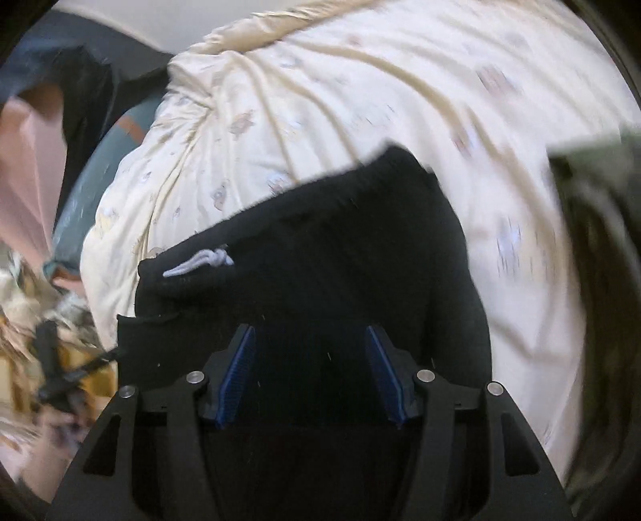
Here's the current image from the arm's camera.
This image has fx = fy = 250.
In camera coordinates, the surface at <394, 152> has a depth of 16.6 centimetres.
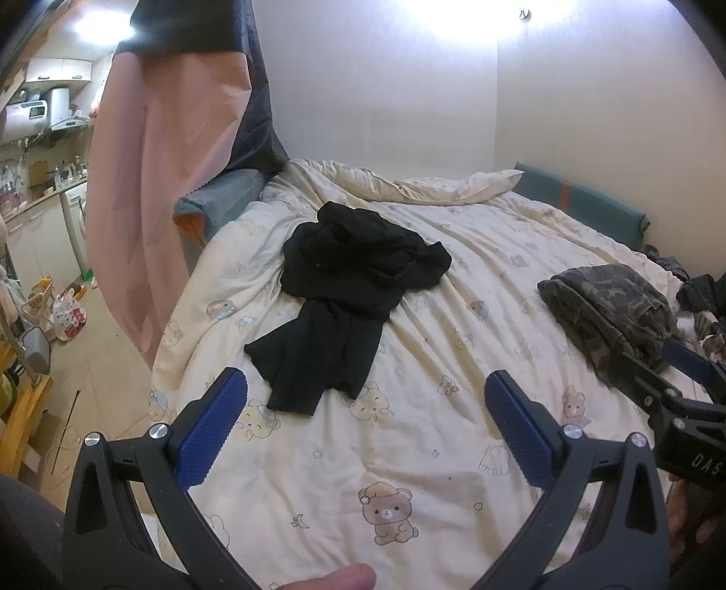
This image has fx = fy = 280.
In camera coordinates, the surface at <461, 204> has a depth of 111.1 centimetres.
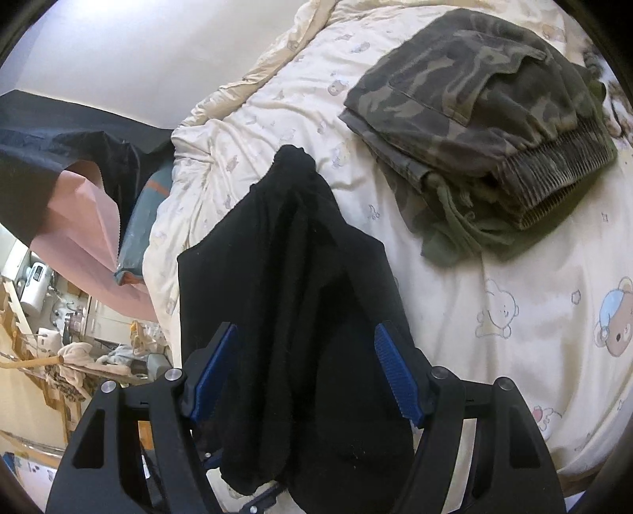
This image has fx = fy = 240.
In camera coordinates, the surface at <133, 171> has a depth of 81.6 centimetres.
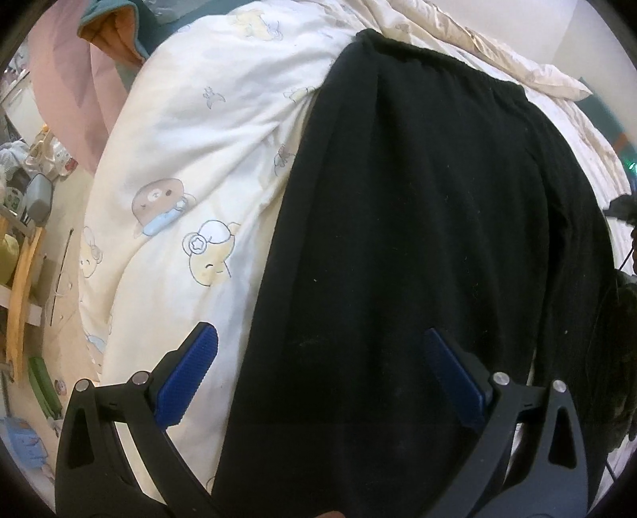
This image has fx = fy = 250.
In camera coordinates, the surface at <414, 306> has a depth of 15.2 centimetres.
